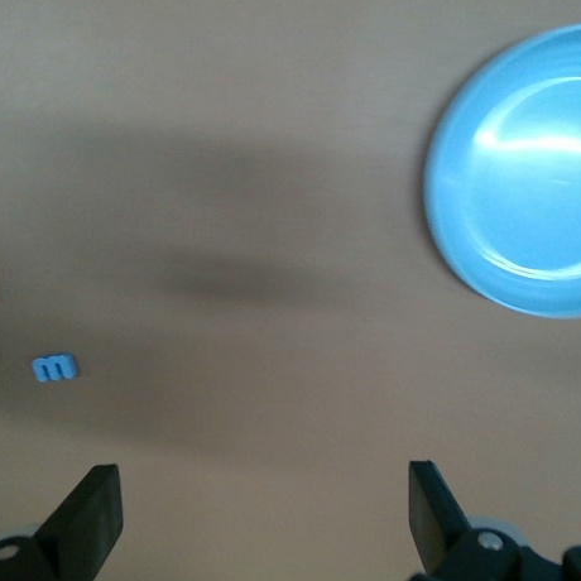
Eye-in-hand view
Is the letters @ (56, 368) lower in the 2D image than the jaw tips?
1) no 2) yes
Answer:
1
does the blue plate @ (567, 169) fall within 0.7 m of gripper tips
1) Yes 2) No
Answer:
1
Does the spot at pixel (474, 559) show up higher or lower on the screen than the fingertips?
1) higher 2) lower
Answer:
2
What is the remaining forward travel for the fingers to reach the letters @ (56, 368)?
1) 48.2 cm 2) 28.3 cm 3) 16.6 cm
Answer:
2
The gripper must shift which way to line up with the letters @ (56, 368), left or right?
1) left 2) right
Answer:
1
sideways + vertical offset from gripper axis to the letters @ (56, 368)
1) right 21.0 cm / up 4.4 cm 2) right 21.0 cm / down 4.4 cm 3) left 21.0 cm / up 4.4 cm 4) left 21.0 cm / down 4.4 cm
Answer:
4
